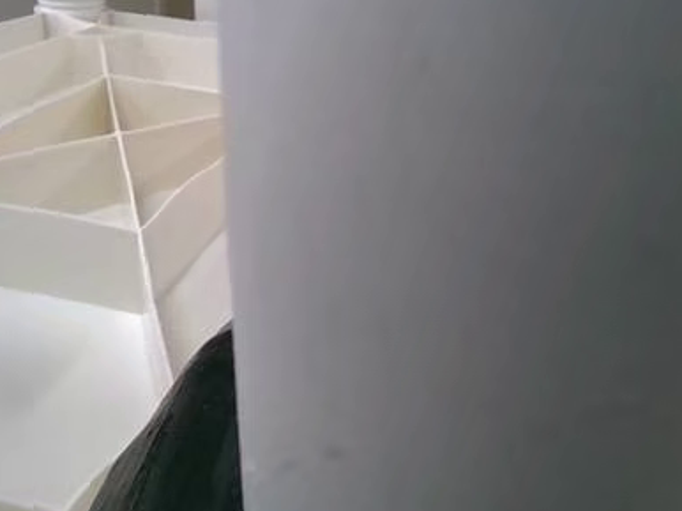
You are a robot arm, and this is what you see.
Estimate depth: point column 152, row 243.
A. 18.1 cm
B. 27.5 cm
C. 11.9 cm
B.
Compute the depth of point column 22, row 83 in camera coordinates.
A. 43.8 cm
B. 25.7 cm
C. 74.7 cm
A.
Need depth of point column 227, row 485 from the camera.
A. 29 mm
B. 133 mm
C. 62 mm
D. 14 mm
C.
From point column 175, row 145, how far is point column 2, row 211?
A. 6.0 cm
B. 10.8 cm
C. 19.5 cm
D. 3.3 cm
B.
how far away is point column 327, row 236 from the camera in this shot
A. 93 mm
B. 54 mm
B.
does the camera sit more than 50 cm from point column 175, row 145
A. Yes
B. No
B.
